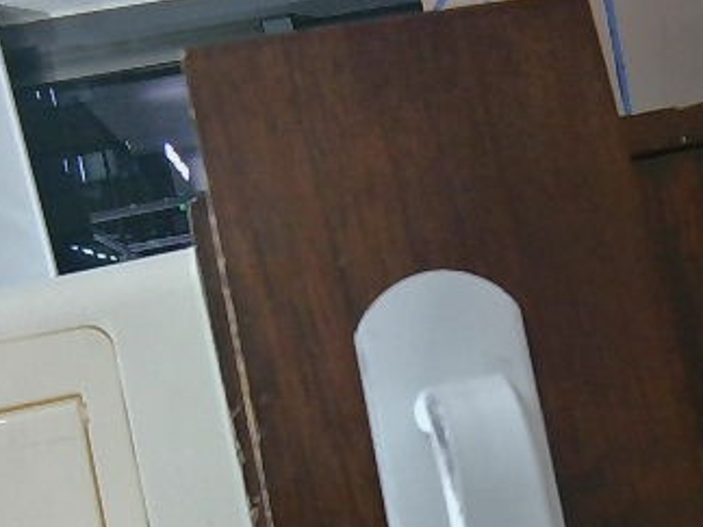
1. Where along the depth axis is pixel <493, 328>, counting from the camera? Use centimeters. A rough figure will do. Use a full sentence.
From where the picture was taken, pixel <493, 328> is about 17 centimetres away.
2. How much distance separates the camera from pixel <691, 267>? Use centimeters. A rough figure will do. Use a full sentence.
The camera is separated from pixel <691, 267> by 30 centimetres.
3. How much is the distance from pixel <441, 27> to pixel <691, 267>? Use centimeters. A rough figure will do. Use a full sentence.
The straight-line distance between pixel <441, 27> and pixel <691, 267> is 14 centimetres.
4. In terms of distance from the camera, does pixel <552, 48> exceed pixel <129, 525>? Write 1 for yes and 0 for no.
0
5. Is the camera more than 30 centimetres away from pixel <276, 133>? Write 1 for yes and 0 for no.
0
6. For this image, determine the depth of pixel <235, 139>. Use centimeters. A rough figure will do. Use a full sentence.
The photo places pixel <235, 139> at a depth of 19 centimetres.
